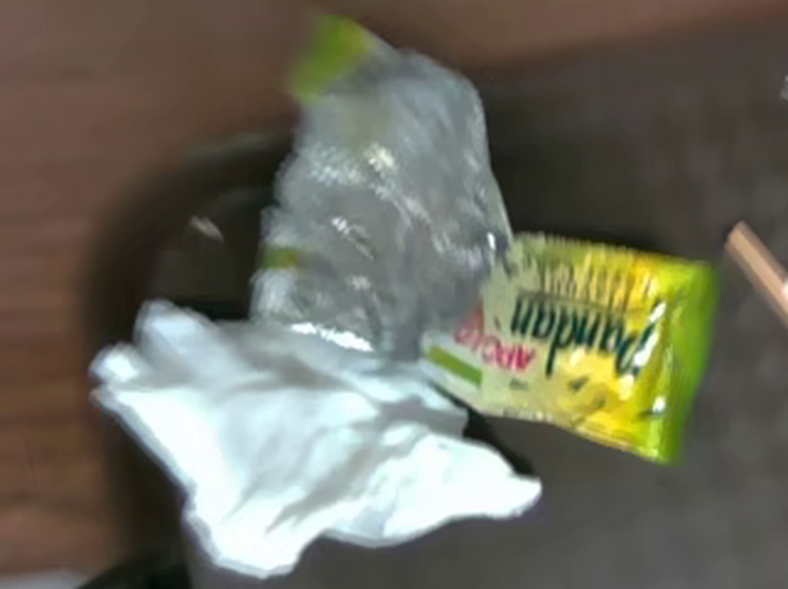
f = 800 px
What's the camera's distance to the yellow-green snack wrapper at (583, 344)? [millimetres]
225 millimetres
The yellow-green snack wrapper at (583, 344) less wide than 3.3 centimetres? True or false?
False
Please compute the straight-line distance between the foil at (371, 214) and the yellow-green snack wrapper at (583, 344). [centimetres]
6.9 centimetres
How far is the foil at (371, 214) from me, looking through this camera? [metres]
0.221 metres
